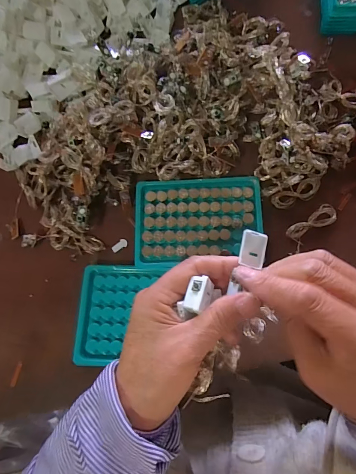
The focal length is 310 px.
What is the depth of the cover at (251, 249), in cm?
24.0
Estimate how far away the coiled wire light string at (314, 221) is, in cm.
32.8
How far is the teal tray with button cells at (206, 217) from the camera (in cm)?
32.9
